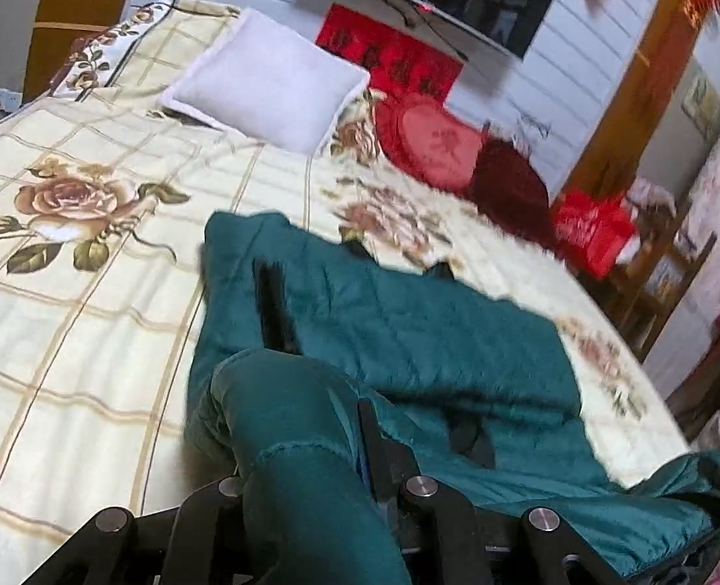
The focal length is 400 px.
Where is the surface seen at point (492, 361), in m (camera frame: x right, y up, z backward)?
(0.129, -0.065, -0.371)

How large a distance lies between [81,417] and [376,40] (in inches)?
50.62

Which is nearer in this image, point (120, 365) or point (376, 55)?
point (120, 365)

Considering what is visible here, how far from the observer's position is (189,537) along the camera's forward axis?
5.9 centimetres

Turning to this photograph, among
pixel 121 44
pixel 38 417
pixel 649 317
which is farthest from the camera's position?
pixel 649 317

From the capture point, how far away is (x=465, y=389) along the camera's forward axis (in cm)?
32.8

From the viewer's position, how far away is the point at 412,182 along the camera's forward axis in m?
1.148

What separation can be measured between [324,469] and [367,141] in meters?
1.191

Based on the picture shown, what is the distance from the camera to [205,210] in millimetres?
485

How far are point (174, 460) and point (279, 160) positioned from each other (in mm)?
645

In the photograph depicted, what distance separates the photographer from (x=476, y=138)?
4.241 ft

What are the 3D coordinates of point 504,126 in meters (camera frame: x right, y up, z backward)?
(0.548, 0.620, -1.348)

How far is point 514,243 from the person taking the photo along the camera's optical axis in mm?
1026

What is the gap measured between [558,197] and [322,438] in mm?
1747

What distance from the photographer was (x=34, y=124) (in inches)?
17.23

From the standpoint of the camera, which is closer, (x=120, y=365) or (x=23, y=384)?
(x=23, y=384)

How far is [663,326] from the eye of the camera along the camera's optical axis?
136.9 centimetres

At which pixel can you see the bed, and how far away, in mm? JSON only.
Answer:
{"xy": [3, 307], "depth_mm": 233}
